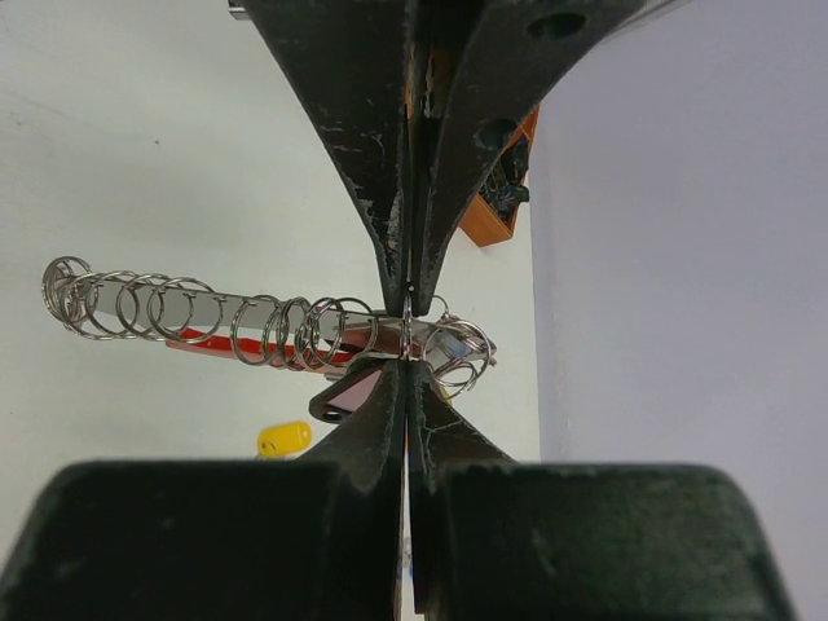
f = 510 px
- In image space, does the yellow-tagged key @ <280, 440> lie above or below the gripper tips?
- below
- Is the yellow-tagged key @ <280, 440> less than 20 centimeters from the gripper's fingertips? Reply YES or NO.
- NO
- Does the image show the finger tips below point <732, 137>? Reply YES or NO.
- YES
